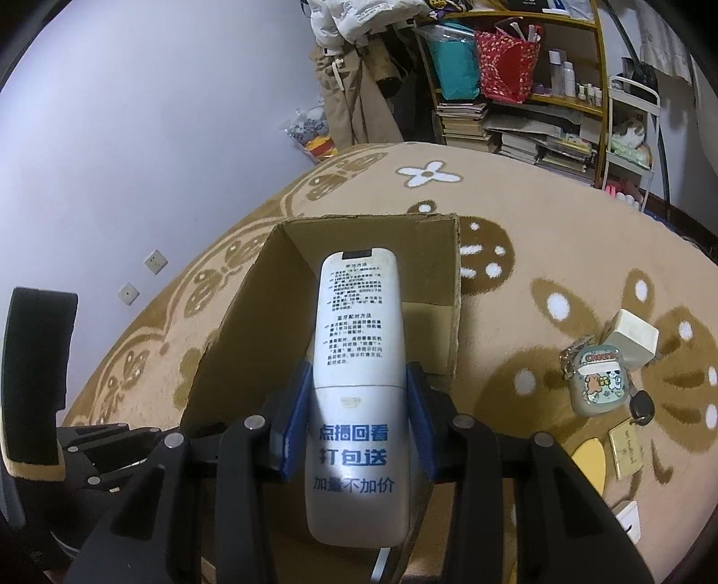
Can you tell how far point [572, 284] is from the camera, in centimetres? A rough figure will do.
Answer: ~21 centimetres.
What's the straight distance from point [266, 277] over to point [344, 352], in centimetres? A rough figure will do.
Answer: ~12 centimetres.
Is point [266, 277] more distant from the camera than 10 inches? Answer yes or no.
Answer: No.
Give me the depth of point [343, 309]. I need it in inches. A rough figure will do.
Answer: ~5 inches.
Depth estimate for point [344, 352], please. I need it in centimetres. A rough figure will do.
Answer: ~11 centimetres.
